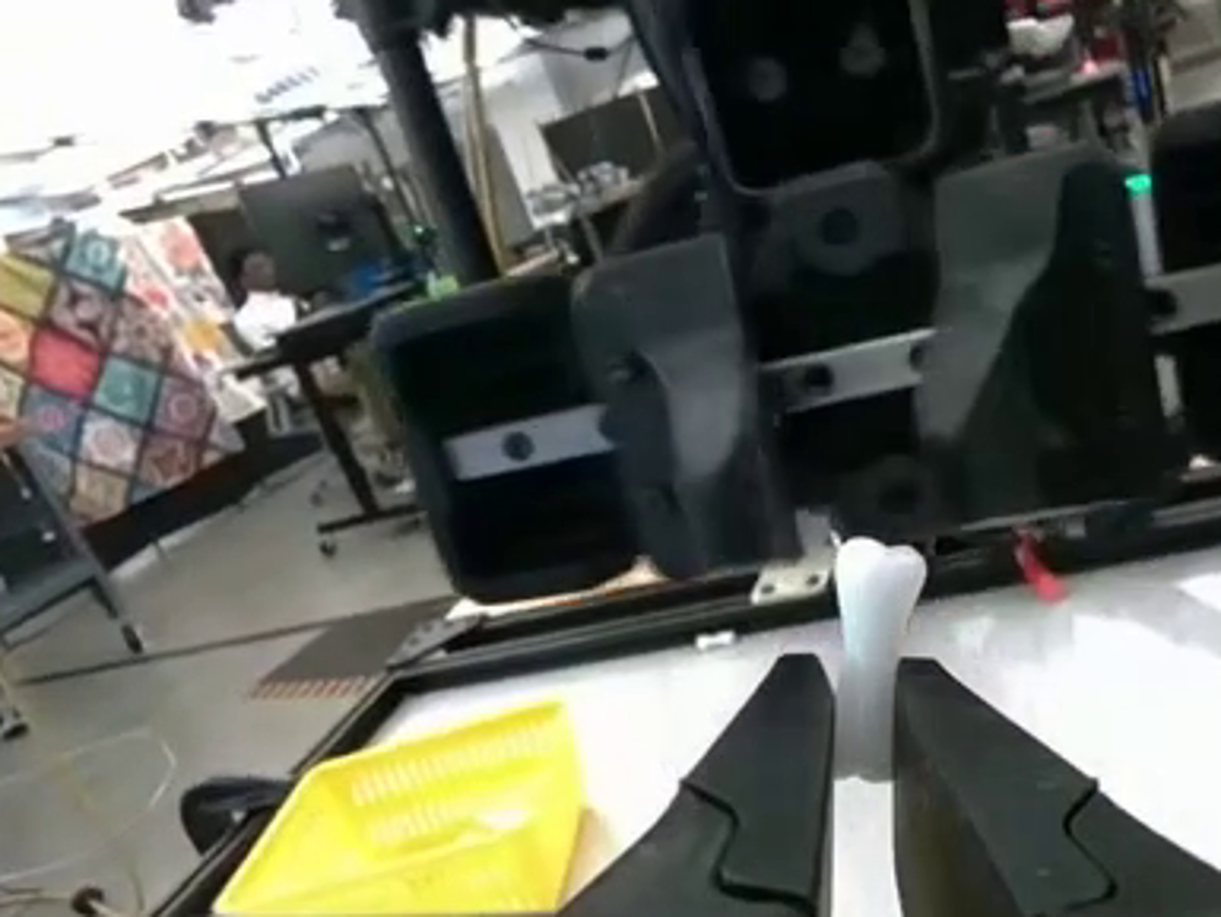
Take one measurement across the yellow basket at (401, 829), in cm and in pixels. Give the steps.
True size ≈ 15.7 cm
Edge pixels: (273, 819), (580, 805)
Size in the image = √((580 - 273)² + (819 - 805)²) = 307 px
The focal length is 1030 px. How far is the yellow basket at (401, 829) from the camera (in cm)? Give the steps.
Depth = focal length × true size / size in the image = 1030 × 15.7 / 307 = 52.7 cm
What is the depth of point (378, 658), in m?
3.252
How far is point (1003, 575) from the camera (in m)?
0.602
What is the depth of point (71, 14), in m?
4.656
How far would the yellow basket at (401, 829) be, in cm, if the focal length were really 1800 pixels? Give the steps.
Depth = focal length × true size / size in the image = 1800 × 15.7 / 307 = 92.1 cm
